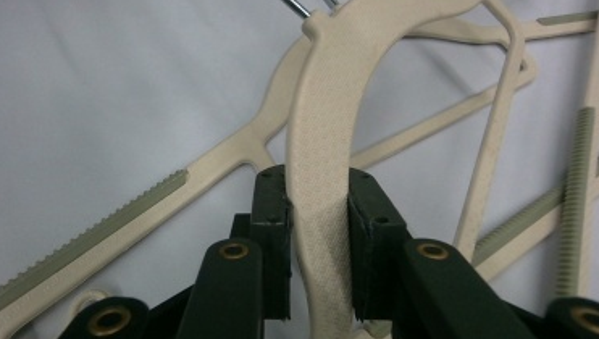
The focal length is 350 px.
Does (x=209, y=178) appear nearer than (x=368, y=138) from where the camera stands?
Yes

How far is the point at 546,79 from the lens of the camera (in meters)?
0.19

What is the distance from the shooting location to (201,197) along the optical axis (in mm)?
121

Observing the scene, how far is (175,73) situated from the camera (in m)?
0.14

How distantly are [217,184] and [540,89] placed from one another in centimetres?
16.8

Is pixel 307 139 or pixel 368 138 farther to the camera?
pixel 368 138

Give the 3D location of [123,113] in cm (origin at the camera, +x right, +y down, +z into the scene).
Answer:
(-6.7, -2.1, 13.0)

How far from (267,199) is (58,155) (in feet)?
0.28

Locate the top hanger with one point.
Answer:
(320, 167)

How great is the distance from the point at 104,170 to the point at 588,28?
0.862ft

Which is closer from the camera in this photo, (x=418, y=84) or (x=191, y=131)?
(x=191, y=131)

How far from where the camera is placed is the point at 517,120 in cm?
16.9

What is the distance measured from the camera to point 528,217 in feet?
0.47

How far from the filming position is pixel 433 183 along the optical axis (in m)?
0.14

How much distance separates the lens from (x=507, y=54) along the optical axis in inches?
7.15

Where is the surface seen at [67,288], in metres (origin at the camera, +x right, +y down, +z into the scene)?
(-0.068, 0.035, 0.098)

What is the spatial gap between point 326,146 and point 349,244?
0.076ft

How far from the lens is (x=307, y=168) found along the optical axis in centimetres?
7.9
